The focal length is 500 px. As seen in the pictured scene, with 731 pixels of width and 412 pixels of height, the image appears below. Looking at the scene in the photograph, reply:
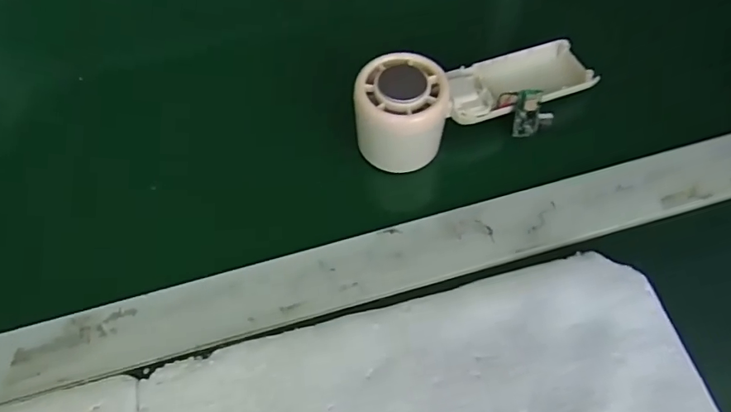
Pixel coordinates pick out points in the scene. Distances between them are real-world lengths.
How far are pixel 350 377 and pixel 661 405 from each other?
151 mm

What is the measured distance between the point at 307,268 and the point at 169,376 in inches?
3.64

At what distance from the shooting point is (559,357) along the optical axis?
0.844ft

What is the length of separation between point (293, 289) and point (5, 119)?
2.210ft

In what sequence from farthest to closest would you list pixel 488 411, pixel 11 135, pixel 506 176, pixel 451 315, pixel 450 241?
pixel 11 135 → pixel 506 176 → pixel 450 241 → pixel 451 315 → pixel 488 411

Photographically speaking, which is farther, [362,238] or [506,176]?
[506,176]

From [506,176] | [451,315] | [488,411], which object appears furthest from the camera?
[506,176]

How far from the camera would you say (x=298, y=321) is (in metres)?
0.283

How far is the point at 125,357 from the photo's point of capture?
10.98 inches

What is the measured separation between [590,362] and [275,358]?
16.0 cm

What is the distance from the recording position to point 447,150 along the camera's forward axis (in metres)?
0.351

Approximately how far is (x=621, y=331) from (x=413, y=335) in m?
0.106

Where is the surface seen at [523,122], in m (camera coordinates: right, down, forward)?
(0.102, -0.054, 0.325)

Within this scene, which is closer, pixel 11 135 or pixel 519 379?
pixel 519 379

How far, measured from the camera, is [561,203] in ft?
1.012

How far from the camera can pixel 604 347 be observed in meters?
0.256

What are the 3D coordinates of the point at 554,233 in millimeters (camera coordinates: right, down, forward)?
(112, 16, 298)

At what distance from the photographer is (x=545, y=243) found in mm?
295

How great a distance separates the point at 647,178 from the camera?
0.310 meters

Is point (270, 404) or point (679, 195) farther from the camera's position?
point (679, 195)

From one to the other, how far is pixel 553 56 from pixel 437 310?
0.669 feet

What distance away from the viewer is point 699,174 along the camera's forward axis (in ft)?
1.011

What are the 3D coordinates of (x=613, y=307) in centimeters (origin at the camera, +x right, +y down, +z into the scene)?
(12.9, 5.3, 26.2)
